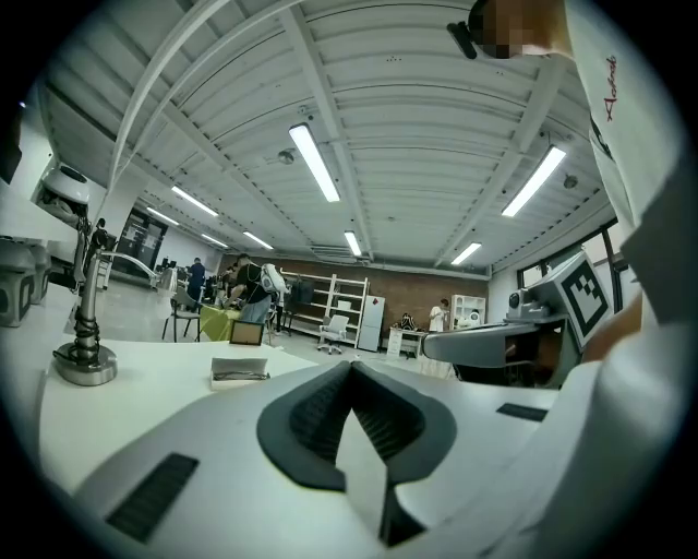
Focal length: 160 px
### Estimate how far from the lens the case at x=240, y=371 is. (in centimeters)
38.3 centimeters

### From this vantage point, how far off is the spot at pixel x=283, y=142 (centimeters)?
169.3 centimeters

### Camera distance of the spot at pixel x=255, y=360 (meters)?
0.416 meters

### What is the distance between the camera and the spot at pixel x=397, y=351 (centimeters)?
404.4 centimeters

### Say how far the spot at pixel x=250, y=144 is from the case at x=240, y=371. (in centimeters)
267.1 centimeters

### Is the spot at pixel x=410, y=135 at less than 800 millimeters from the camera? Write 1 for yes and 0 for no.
0

